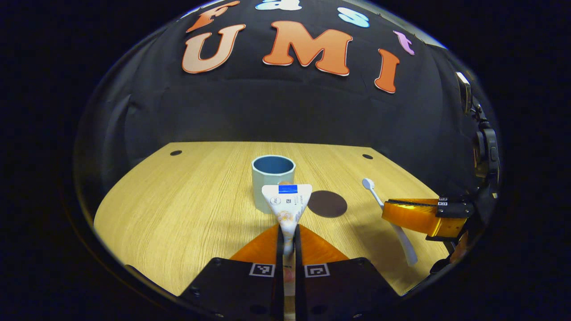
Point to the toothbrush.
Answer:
(379, 200)

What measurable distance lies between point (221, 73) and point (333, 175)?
64.9 centimetres

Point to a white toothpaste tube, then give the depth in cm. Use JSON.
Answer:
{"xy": [287, 203], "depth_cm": 13.6}

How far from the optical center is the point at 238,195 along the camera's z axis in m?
0.32

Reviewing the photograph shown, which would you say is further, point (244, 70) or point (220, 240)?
point (244, 70)

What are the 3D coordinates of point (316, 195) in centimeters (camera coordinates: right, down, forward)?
(7.8, 8.7, 33.8)

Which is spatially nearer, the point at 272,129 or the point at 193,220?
the point at 193,220

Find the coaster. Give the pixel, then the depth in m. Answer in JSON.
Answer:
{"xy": [327, 203], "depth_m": 0.312}

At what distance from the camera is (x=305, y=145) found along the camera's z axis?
64.8cm

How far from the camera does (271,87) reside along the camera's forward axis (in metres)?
0.52

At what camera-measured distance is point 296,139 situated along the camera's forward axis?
2.186ft

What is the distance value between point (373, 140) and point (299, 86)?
514 millimetres

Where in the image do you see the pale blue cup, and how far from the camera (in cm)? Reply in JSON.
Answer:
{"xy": [270, 180], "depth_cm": 23.4}

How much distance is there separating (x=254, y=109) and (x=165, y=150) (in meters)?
0.50

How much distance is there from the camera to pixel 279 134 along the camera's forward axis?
0.65 m

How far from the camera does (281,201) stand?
137 mm

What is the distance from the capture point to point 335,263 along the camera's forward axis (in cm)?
6.4

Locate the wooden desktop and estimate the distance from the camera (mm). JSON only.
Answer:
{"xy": [187, 209], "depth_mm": 254}

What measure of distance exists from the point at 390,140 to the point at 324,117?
467mm

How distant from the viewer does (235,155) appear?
0.51 m

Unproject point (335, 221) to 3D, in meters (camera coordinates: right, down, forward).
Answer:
(0.107, 0.138, 0.267)
